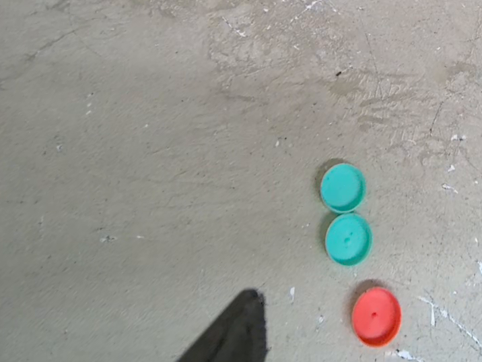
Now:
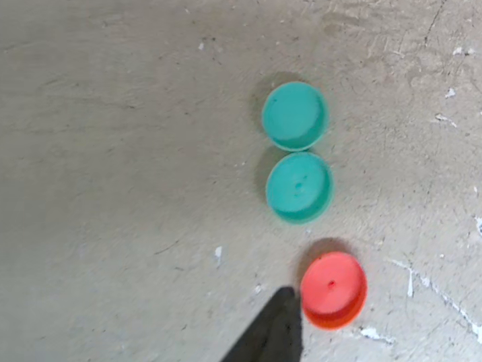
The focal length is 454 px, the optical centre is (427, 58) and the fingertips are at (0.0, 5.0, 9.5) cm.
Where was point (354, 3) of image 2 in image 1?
[378, 108]
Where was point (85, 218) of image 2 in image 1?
[203, 267]
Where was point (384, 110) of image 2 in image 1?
[404, 182]
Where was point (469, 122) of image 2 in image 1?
[467, 189]
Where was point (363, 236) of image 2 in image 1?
[395, 278]
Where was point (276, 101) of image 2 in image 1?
[329, 178]
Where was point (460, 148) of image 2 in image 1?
[462, 209]
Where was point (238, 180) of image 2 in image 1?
[305, 237]
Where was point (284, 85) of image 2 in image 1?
[334, 167]
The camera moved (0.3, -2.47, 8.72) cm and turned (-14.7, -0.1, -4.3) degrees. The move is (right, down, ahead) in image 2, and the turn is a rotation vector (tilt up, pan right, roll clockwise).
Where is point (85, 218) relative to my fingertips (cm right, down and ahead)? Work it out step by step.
Match in image 1: (203, 267)
Lens distortion: small
With the camera's turn undone = (203, 267) rotated by (14.7, 0.1, 4.3) degrees = (211, 123)
Parallax in x = 211 − 85 = 126 px
Pixels from centre = 211 − 427 = -216 px
Depth = (focal length × move right − pixels from centre × move ahead) ÷ parallax = (454 × 0.3 − (-216) × 8.72) ÷ 126 = (136.2 − (-1883.52)) ÷ 126 = 2019.72 ÷ 126 = 16.0 cm
Right of the camera ≈ -12.1 cm
Down from the camera ≈ 5.3 cm
Offset = (right, down, depth) − fingertips = (-12.1, 5.3, 16.0) − (0.0, 5.0, 9.5) = (-12.1, 0.3, 6.5) cm
If I closed now, would that point be between the fingertips? no
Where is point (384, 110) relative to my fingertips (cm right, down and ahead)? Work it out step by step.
Match in image 1: (404, 182)
Lens distortion: small, but non-square pixels can throw off triangulation
Estimated depth ≈ 20.5 cm
Right of the camera ≈ -1.9 cm
Down from the camera ≈ 2.2 cm
Offset = (right, down, depth) − fingertips = (-1.9, 2.2, 20.5) − (0.0, 5.0, 9.5) = (-1.9, -2.8, 11.0) cm
If I closed now, would that point be between the fingertips? no
